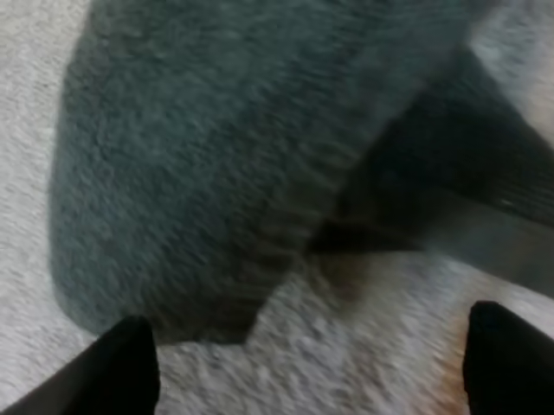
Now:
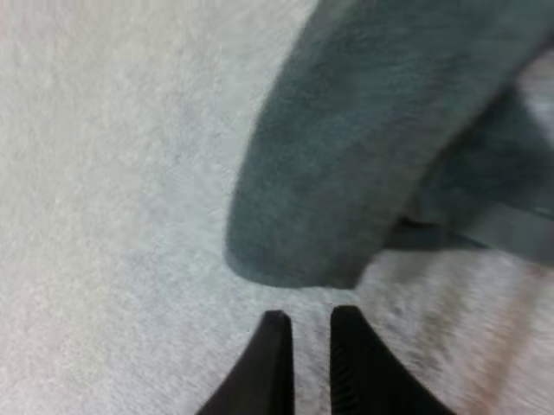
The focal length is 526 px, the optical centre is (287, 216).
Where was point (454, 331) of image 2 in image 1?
[394, 361]
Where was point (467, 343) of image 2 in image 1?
[410, 376]
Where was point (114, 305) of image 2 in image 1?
out of view
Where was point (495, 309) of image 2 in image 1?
[445, 332]
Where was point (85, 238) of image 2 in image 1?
out of view
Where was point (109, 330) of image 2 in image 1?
out of view
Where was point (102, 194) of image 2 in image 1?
out of view
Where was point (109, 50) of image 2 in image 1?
out of view
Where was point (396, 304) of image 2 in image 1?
[319, 328]
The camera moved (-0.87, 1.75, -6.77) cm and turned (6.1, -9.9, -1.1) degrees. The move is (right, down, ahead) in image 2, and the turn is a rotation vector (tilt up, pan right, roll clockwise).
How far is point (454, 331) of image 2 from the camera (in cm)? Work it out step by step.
Match in image 1: (394, 361)
Lens distortion: small
Without the rotation = (394, 361) rotated by (-6.1, 9.9, 1.1) degrees = (496, 436)
Parallax in y = 436 - 331 = 105 px
Pixels from centre = 436 - 216 = 220 px
Depth = (focal length * move down - pixels from centre * move ahead) / parallax = (526 * 1.75 - 220 * (-6.77)) / 105 = (920.5 - (-1489.4)) / 105 = 2409.9 / 105 = 23.0 cm
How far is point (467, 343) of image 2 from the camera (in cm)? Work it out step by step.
Match in image 1: (410, 376)
Lens distortion: small
Without the rotation = (410, 376) rotated by (-6.1, 9.9, 1.1) degrees = (514, 455)
Parallax in y = 455 - 343 = 112 px
Pixels from centre = 455 - 216 = 239 px
Depth = (focal length * move down - pixels from centre * move ahead) / parallax = (526 * 1.75 - 239 * (-6.77)) / 112 = (920.5 - (-1618.03)) / 112 = 2538.53 / 112 = 22.7 cm
